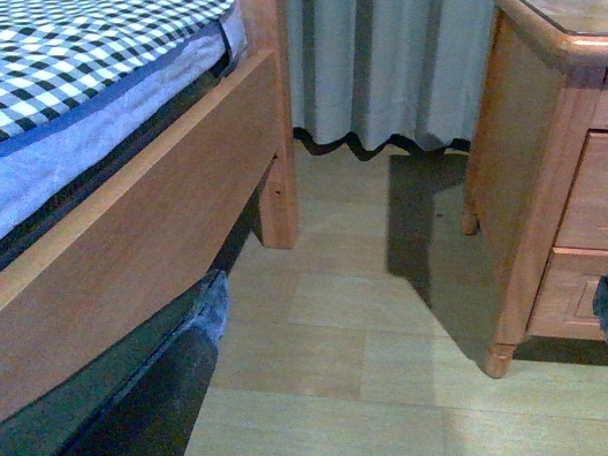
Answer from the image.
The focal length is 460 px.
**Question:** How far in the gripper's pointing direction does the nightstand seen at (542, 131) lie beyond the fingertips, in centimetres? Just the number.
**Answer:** 36.4

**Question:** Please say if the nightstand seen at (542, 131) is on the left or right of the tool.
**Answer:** right

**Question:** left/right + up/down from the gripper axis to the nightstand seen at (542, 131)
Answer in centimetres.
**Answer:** 17.2 to the right, then 11.1 down

